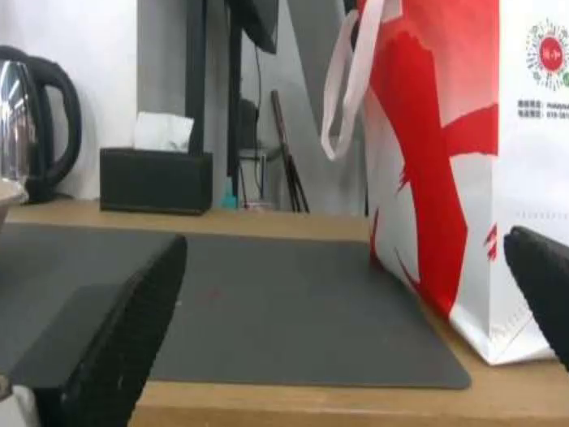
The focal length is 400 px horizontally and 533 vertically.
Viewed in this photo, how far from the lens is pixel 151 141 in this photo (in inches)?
33.86

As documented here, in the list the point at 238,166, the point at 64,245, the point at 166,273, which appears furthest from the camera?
the point at 238,166

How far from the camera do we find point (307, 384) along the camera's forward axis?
29.1 centimetres

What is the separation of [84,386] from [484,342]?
1.013 ft

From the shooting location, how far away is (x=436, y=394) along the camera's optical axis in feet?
0.92

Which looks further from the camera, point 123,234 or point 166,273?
point 123,234

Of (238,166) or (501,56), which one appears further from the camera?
(238,166)

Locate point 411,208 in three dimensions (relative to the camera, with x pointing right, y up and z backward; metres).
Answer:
(0.119, 0.004, -0.358)

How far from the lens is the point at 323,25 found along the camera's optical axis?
5.928ft

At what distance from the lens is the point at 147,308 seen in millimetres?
105

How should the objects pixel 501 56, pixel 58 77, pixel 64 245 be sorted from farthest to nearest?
pixel 58 77
pixel 64 245
pixel 501 56

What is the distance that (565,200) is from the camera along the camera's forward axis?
0.30m

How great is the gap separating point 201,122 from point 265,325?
2.294 ft

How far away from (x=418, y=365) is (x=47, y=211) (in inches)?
29.57

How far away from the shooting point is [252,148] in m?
2.16

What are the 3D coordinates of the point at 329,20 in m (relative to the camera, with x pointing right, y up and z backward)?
(0.205, 0.655, -1.752)

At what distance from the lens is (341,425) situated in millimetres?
264

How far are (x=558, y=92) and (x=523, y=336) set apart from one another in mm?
150

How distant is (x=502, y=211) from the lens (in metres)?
0.30

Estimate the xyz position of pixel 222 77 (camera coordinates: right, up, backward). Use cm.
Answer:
(-19.6, 33.2, -128.7)

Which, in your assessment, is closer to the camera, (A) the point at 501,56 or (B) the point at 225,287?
(A) the point at 501,56

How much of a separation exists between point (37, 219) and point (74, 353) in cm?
76.3

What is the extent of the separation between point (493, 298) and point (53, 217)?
0.74m
